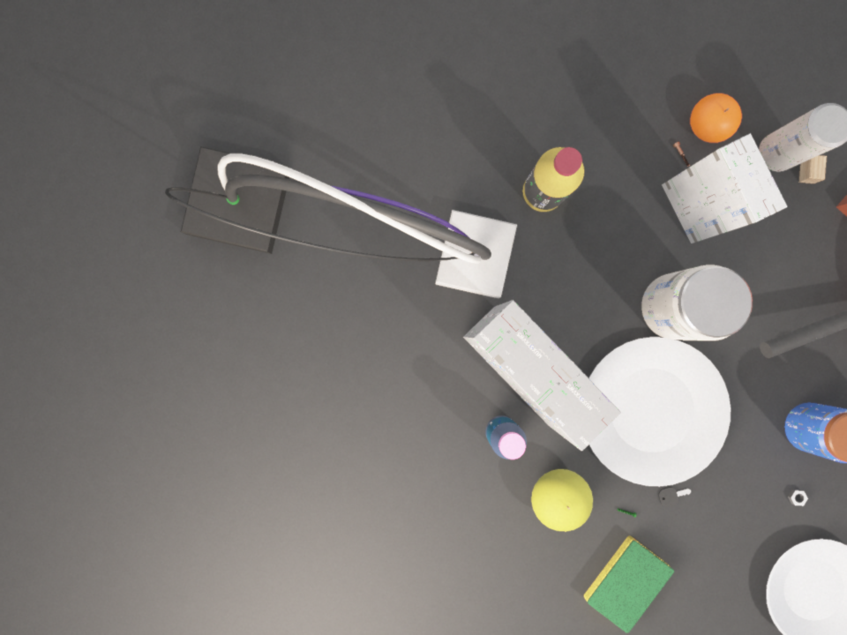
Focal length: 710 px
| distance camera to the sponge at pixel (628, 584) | 37 inches |
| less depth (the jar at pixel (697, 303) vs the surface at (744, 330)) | The jar at pixel (697, 303) |
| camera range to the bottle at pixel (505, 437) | 33 inches |
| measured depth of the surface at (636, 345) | 37 inches |
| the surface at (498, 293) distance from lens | 37 inches |
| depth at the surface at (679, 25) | 38 inches |
